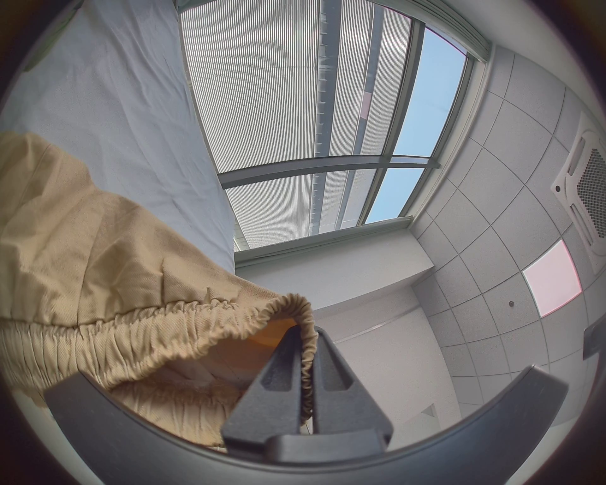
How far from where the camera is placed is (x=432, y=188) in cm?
192.4

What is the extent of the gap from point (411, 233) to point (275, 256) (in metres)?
2.319

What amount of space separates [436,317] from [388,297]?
1.002 meters

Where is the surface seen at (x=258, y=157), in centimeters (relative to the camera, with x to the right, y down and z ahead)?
(-37.3, -72.7, 127.0)

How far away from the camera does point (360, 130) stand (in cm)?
127.8

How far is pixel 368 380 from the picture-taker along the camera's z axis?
198.1cm

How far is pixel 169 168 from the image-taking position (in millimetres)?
463

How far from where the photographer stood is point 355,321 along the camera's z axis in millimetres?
2436

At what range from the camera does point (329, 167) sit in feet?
4.529

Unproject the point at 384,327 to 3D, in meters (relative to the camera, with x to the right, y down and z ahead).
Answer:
(1.374, 1.428, 2.402)

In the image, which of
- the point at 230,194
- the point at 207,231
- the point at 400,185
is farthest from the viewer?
the point at 400,185

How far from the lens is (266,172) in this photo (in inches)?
50.69

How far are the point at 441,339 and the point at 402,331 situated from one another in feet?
2.719

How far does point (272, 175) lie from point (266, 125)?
397 millimetres

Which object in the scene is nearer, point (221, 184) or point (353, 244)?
point (221, 184)

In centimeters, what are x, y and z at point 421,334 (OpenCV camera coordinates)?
(217.1, 167.7, 232.9)

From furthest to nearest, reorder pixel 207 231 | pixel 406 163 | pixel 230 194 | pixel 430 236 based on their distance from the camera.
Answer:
pixel 430 236, pixel 406 163, pixel 230 194, pixel 207 231

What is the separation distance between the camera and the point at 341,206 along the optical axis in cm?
193.8

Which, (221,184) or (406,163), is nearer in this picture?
(221,184)

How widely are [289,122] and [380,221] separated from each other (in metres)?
1.896

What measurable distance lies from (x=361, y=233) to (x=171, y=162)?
2261mm

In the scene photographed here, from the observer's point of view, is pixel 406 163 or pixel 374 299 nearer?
pixel 406 163

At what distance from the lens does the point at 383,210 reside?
2313 millimetres
